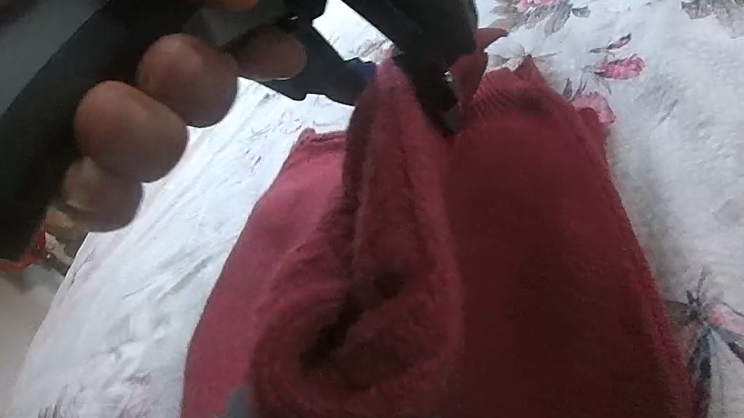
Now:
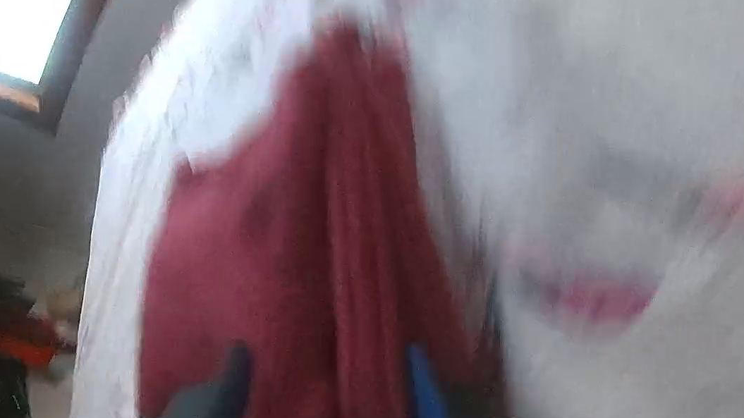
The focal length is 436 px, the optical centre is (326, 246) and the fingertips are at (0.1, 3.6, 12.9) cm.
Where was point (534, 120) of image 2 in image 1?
[741, 221]
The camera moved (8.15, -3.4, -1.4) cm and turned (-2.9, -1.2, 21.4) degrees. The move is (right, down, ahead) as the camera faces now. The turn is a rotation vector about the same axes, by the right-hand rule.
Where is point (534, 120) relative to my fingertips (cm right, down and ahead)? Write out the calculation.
Match in image 1: (741, 221)
Lens distortion: too large to triangulate
Estimated depth: about 11.5 cm
Right of the camera: about 6.2 cm
Down from the camera: about -3.7 cm
Offset = (right, down, depth) - fingertips = (6.2, -3.7, 11.5) - (0.1, 3.6, 12.9) = (6.1, -7.3, -1.4) cm
Between the fingers? no
